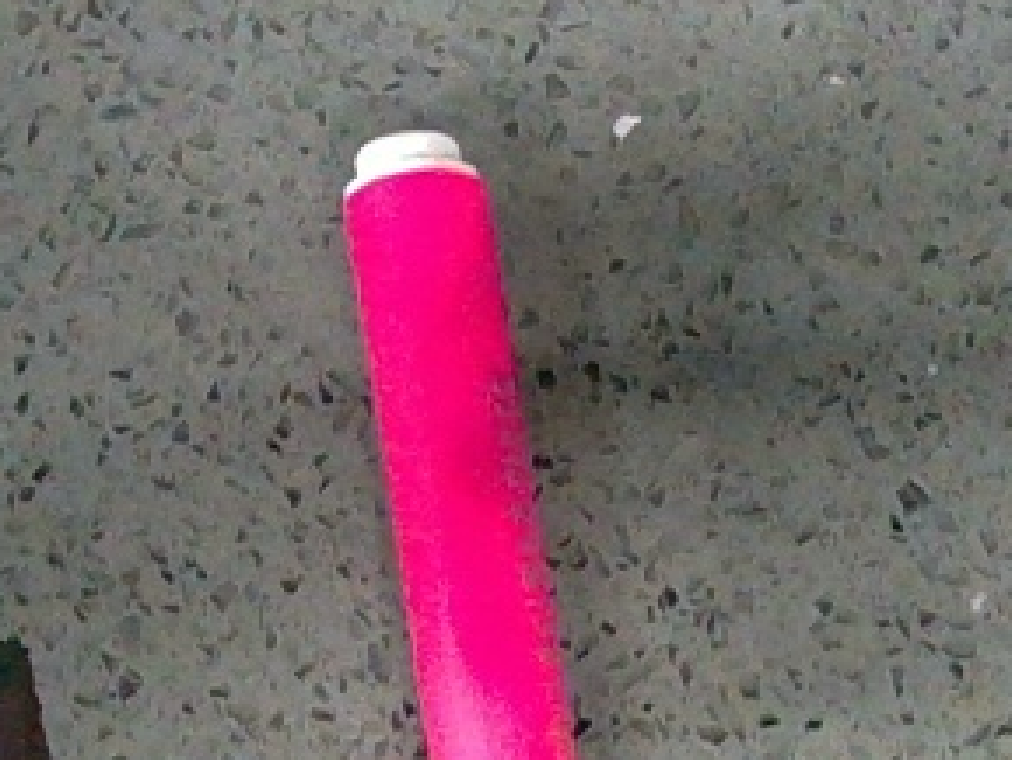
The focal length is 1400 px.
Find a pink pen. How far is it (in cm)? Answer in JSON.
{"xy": [421, 236], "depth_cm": 14.4}
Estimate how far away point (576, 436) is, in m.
0.154
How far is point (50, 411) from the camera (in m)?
0.160
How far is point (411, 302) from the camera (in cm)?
14.4
